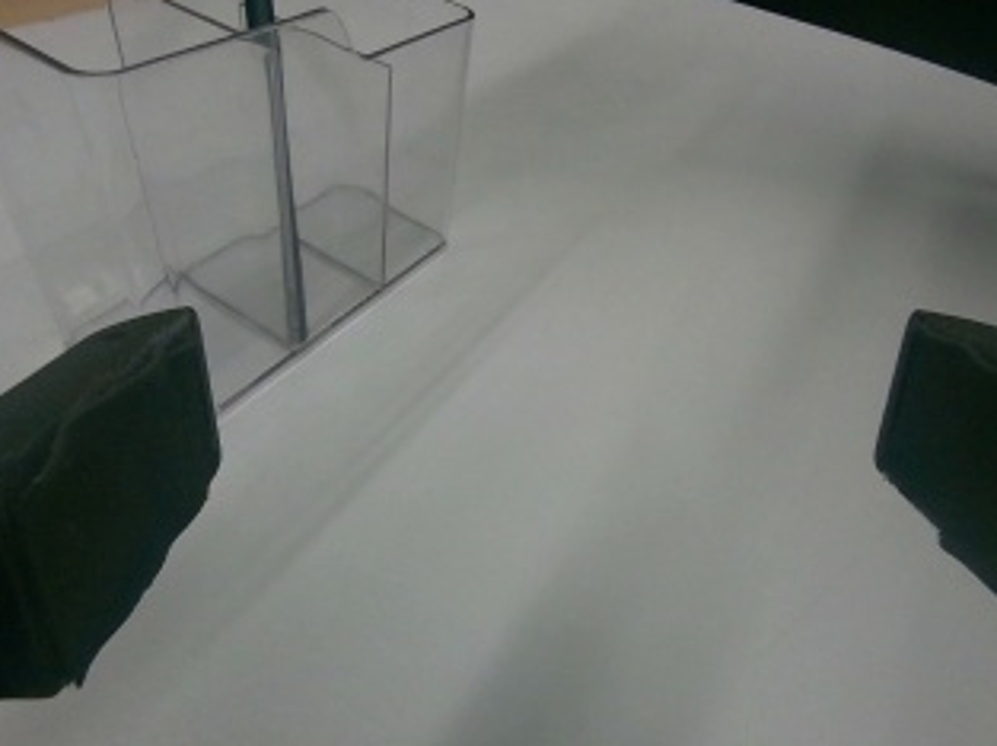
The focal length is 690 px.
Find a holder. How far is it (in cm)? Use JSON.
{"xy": [221, 157], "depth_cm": 15.5}
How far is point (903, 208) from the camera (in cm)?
34.6
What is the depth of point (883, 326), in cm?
27.3
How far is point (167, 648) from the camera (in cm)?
15.2
